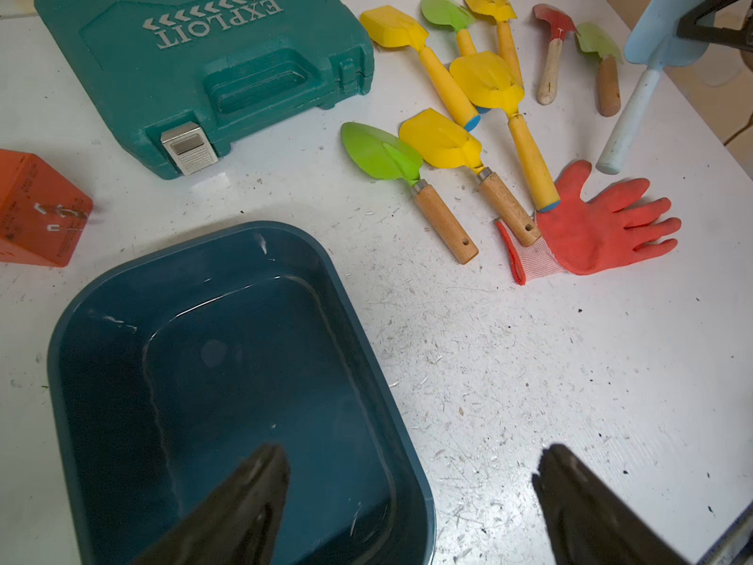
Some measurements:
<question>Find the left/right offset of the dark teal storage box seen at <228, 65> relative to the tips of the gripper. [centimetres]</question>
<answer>17 centimetres to the left.</answer>
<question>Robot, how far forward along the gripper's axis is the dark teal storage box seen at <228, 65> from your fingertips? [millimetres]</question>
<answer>The dark teal storage box seen at <228, 65>: 272 millimetres.</answer>
